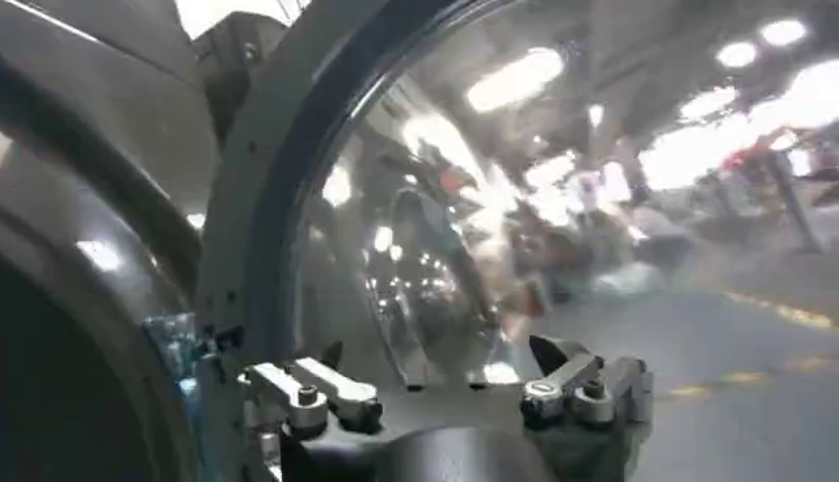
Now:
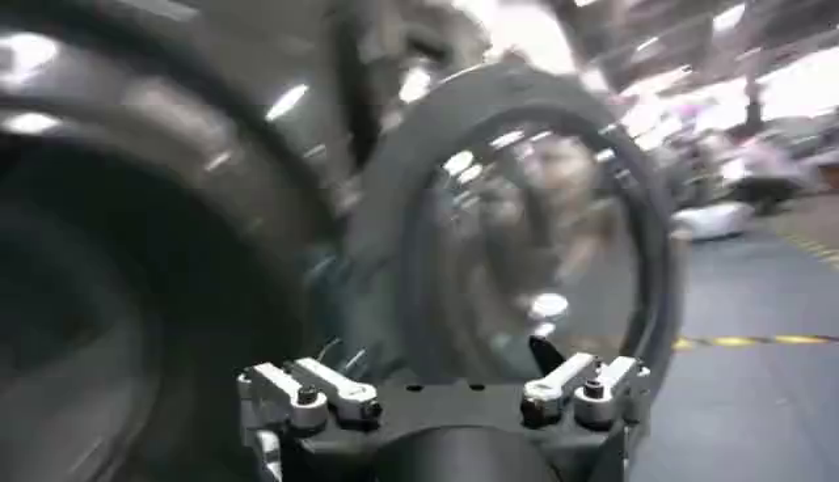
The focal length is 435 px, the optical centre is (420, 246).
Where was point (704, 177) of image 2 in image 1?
[612, 243]
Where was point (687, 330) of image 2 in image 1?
hidden
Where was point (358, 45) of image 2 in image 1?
[245, 89]
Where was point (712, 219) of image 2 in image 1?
[629, 280]
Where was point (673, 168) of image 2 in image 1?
[584, 238]
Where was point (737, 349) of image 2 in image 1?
[692, 397]
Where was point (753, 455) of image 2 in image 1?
out of view
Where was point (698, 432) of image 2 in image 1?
out of view
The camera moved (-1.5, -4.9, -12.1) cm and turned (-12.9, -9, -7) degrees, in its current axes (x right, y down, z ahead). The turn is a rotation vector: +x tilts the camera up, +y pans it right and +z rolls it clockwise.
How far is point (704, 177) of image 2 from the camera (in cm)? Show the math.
Match in image 1: (612, 243)
Lens distortion: small
With the camera's turn undone = (612, 243) rotated by (12.9, 9, 7) degrees = (711, 169)
Shift in y = 169 - 177 = -8 px, too small to triangulate
Estimated depth ≈ 446.2 cm
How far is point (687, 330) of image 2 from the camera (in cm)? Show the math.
Match in image 1: hidden, so can't triangulate
Estimated depth ≈ 182.8 cm
